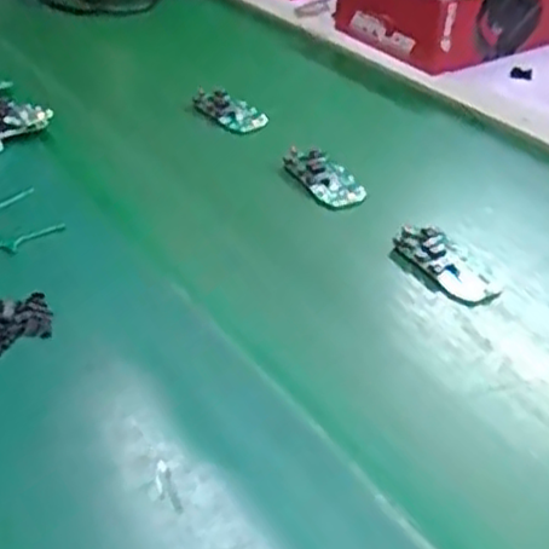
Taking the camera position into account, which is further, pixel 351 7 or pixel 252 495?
pixel 351 7

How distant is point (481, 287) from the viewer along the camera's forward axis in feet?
2.069

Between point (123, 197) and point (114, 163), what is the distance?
0.052 m

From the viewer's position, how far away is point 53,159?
2.506 ft

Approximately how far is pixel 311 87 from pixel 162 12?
0.261 m

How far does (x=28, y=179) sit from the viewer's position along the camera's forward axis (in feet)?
2.420

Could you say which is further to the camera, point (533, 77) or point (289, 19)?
point (289, 19)

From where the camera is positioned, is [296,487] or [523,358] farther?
[523,358]

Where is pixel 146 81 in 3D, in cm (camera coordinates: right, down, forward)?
(-16.8, -25.4, 105.6)

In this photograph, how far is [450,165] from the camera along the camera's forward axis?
851 millimetres

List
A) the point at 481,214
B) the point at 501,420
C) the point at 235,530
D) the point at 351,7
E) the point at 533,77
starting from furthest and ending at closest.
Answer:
the point at 351,7
the point at 533,77
the point at 481,214
the point at 501,420
the point at 235,530

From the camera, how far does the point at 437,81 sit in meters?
0.928

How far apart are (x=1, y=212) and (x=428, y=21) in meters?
0.525

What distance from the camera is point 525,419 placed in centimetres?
52.8

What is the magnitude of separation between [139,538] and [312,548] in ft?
0.307

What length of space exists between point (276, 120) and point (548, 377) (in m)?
0.423

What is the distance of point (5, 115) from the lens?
810mm

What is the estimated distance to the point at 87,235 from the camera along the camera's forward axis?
2.197 ft

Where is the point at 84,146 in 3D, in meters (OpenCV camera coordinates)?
(-0.182, -0.122, 0.767)

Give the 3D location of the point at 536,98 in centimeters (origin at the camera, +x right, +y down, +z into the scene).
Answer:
(28.1, -19.0, 88.8)

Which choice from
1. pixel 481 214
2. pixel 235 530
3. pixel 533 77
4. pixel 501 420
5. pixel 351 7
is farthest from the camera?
pixel 351 7

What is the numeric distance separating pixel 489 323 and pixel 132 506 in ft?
0.943

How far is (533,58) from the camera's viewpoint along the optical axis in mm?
978
